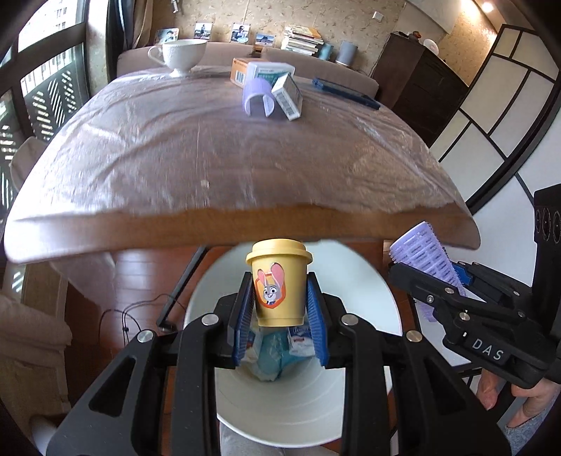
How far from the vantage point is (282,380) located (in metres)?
0.363

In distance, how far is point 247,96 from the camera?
23.7 cm

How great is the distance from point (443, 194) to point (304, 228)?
0.914 feet

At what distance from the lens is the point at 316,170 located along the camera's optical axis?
0.213 m

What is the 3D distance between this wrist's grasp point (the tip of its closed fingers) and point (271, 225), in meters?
0.050

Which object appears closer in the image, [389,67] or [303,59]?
[303,59]

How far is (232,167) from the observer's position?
187 mm

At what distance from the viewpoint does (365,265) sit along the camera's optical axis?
0.924 feet

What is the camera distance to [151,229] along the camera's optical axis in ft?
0.445

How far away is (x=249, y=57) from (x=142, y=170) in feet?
4.443

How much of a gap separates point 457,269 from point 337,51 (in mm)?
1872

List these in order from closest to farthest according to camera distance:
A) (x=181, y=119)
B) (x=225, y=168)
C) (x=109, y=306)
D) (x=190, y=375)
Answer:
(x=190, y=375)
(x=225, y=168)
(x=181, y=119)
(x=109, y=306)

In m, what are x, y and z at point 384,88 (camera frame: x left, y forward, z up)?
(-0.872, 1.345, 1.163)

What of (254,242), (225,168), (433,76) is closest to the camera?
(254,242)

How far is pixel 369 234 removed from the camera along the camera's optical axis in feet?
0.604

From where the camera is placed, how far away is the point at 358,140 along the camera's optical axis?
0.281m

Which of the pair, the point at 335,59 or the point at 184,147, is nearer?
the point at 184,147

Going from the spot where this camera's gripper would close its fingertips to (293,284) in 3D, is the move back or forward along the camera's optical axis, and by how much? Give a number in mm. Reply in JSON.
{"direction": "back", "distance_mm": 30}

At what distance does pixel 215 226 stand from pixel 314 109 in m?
0.269

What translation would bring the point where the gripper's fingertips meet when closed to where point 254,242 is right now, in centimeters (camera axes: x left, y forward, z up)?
(1.8, 2.3, 2.5)

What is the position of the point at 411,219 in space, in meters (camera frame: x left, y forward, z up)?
(-0.153, 0.214, 0.011)

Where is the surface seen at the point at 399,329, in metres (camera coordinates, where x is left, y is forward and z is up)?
(-0.171, 0.246, -0.142)

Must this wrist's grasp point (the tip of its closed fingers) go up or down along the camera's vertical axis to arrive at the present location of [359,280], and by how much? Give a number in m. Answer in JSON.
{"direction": "down", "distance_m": 0.041}

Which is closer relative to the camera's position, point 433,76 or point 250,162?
point 250,162

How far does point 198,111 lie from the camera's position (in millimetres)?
232

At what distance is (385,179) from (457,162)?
1.076m

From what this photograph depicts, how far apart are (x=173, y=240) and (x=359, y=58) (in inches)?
80.64
